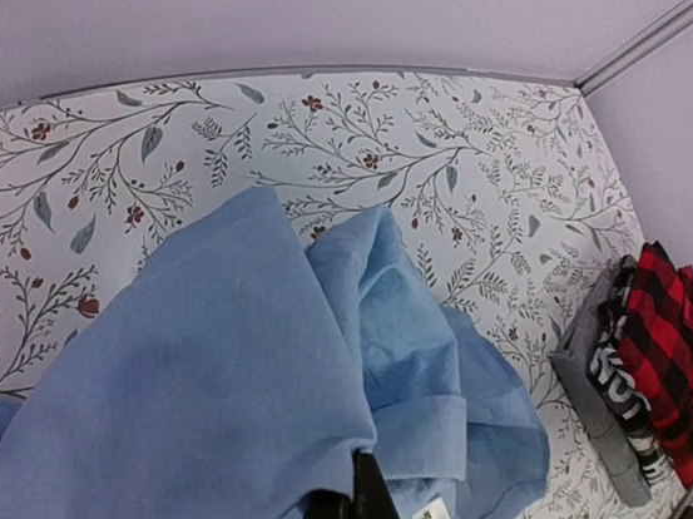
(1) Measure how far the point at (39, 275) and the point at (531, 207) are from each other. Report lengths in m.
Solution: Approximately 0.481 m
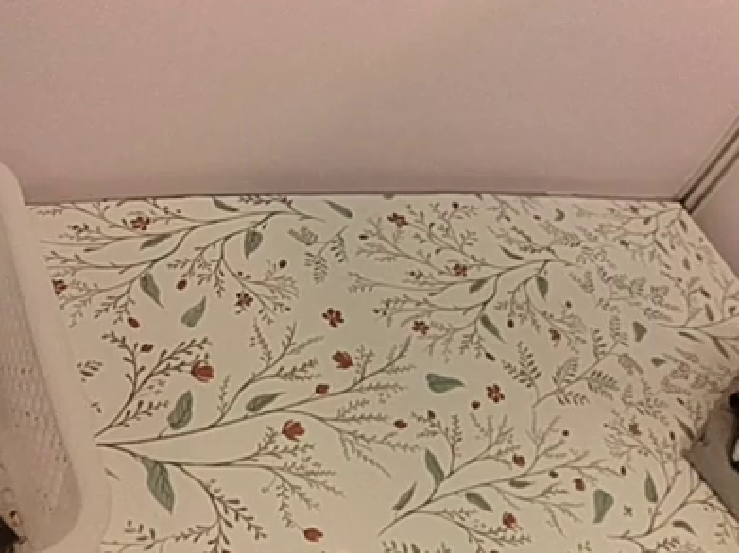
(2) Measure how far the point at (488, 129) and the point at (471, 248) are from each other. Report lengths in m.
Solution: Approximately 0.126 m
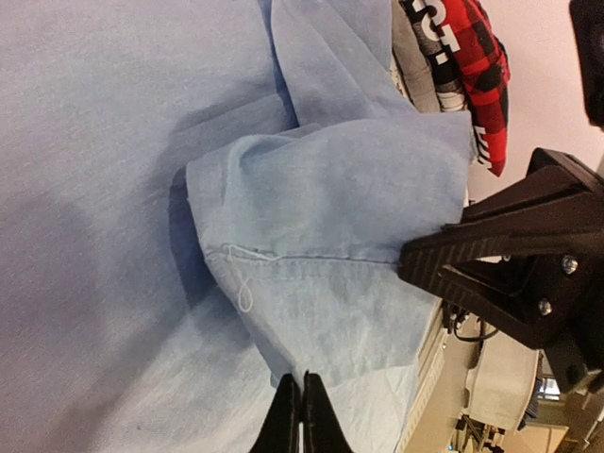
(3) Measure how far the point at (417, 125) and the point at (307, 222) are from each other. Report lengths in m.
Solution: Approximately 0.057 m
